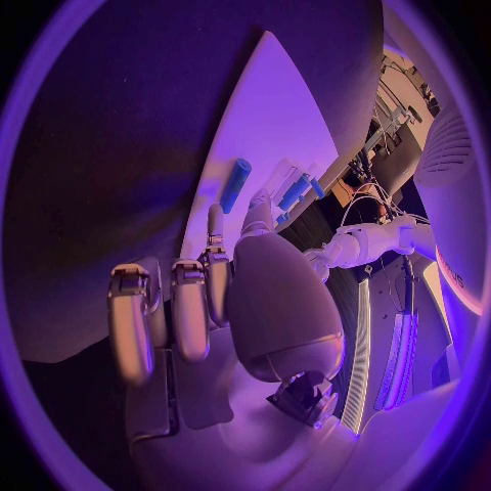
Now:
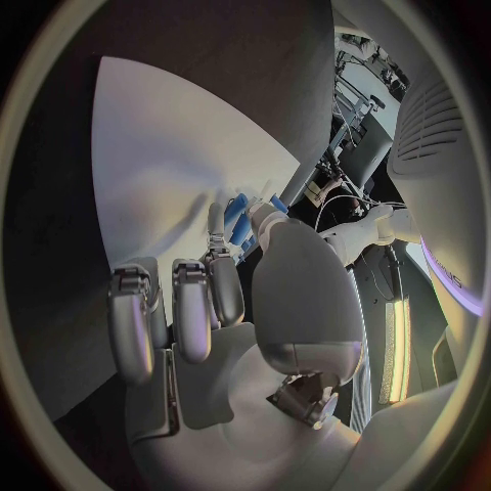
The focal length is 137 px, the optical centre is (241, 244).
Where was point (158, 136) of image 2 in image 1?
[270, 98]
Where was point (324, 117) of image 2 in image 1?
[365, 118]
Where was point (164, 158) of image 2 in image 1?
[267, 114]
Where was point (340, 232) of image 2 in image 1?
[365, 229]
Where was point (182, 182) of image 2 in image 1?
[269, 138]
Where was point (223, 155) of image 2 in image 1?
[295, 129]
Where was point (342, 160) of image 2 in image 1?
[374, 163]
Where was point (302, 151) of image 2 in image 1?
[342, 145]
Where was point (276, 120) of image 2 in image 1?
[331, 113]
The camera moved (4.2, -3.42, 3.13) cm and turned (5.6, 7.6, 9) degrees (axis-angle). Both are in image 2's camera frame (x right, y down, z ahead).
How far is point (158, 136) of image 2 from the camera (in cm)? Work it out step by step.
In image 1: (270, 98)
Lens distortion: too large to triangulate
Estimated depth ≈ 5.7 cm
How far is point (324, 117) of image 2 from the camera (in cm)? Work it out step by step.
In image 1: (365, 118)
Lens distortion: too large to triangulate
Estimated depth ≈ 23.8 cm
